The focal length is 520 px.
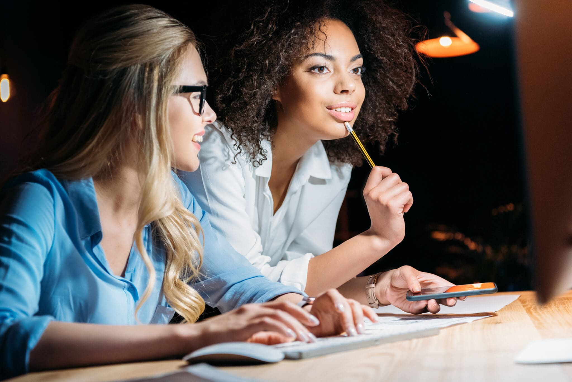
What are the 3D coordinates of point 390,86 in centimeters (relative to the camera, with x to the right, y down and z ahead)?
(39, -39, 194)

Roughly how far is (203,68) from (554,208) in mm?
901

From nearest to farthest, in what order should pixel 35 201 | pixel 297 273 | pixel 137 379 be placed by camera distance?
pixel 137 379
pixel 35 201
pixel 297 273

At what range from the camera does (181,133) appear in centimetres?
114

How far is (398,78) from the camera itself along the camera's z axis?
6.37ft

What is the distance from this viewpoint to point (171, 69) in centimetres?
110

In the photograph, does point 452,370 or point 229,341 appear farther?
point 229,341

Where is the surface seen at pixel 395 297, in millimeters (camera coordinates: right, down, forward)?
(267, 261, 1277)

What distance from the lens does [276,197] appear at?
6.11ft

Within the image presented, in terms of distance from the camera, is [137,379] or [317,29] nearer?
[137,379]

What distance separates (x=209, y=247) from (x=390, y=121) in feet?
3.70

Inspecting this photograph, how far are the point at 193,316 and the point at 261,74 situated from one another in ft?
2.68

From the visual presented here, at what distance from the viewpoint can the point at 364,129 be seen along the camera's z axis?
6.49 ft

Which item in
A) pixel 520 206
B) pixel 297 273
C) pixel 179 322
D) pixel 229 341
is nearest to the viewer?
pixel 229 341

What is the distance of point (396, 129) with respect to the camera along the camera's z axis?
2188 millimetres

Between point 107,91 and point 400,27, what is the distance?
1.20 meters

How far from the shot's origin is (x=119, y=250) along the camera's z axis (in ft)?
3.55

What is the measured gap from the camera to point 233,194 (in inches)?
61.9

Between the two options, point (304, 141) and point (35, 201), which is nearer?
point (35, 201)

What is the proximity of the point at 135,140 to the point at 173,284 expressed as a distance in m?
0.33

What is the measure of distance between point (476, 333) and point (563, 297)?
0.58m

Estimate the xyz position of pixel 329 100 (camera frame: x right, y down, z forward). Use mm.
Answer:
(130, -273, 1579)

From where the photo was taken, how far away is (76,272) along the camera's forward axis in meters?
0.95
